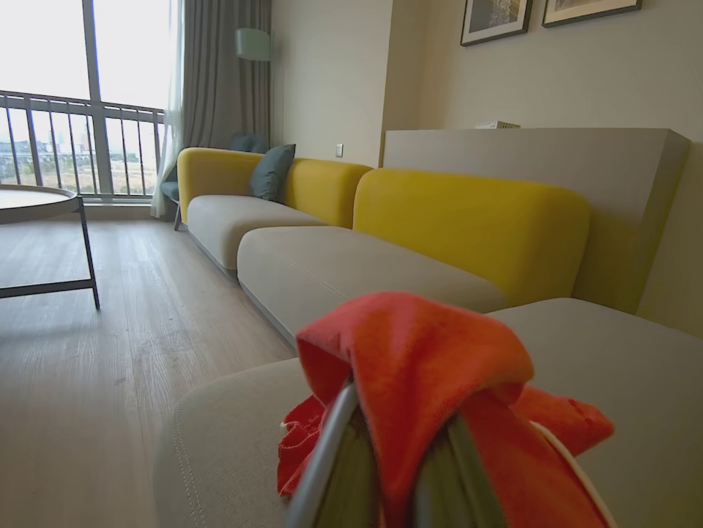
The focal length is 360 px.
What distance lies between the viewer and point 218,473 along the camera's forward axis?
0.39m

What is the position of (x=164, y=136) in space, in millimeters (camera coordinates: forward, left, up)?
(3271, 1594, 1099)

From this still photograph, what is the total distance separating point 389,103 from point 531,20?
2.714 ft

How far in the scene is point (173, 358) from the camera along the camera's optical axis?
1234 millimetres

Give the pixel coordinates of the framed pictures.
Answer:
(496, 17)

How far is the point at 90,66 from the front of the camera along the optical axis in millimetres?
2895

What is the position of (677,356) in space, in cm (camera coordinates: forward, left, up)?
(62.3, -63.1, -18.0)

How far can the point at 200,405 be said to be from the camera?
494mm

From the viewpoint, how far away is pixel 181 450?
0.44 metres

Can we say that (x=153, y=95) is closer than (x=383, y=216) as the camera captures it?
No

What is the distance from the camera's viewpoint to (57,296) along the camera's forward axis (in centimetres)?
164.3

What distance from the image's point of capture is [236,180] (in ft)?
8.86

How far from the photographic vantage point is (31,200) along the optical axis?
123.6 centimetres

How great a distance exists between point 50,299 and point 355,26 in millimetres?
2144

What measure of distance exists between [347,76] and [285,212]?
1043mm

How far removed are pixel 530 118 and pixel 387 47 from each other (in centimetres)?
91.8

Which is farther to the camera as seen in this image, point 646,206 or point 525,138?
point 525,138

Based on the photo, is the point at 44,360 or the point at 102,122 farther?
the point at 102,122
